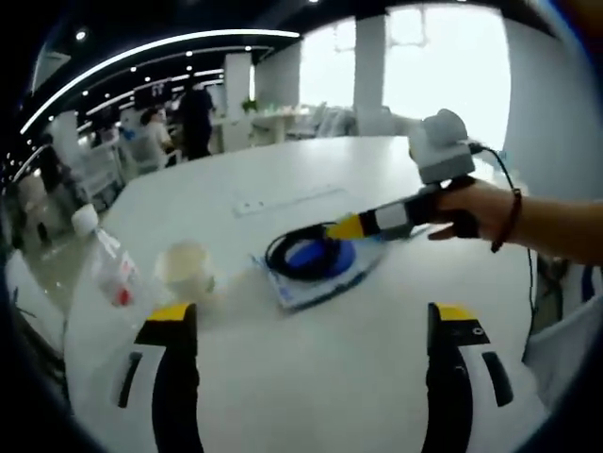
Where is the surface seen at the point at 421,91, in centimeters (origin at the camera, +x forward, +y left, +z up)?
(180.1, -138.7, 160.5)

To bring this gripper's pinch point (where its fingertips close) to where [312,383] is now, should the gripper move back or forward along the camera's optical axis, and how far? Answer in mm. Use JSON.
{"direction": "forward", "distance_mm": 30}

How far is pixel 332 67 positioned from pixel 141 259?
396.5cm

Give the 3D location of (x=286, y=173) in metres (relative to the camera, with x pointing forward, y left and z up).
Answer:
(0.620, 0.072, 0.151)

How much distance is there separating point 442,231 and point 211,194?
1.713 feet

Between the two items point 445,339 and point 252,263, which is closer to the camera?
point 445,339

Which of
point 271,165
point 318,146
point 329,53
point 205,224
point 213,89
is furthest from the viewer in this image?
point 213,89

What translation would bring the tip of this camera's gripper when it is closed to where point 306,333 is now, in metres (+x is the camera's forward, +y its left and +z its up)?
(0.082, 0.001, -0.080)

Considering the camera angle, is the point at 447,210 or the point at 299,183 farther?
the point at 299,183

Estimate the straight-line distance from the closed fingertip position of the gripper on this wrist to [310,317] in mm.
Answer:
121

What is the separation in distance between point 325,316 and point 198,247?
176 mm

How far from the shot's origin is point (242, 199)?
47.2 cm

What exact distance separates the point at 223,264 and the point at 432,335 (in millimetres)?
295

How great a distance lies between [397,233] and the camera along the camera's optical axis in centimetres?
21.2

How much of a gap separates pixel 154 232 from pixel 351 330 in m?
0.43

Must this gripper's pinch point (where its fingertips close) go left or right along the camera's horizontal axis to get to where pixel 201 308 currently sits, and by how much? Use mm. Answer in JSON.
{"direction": "left", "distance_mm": 143}

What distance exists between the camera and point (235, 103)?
434.4 cm

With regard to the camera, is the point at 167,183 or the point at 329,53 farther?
the point at 329,53

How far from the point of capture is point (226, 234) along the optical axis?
35.7cm

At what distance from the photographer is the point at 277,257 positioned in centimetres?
29.0

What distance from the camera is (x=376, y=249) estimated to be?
30.8 centimetres

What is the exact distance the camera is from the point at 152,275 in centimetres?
25.4

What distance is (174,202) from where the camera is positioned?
46.3 cm

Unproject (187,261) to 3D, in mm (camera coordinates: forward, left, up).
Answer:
(196, 141, -47)

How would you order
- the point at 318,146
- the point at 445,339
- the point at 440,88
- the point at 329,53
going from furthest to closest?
the point at 329,53 > the point at 440,88 > the point at 318,146 > the point at 445,339

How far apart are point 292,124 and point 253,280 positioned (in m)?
3.22

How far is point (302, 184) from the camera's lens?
0.55 m
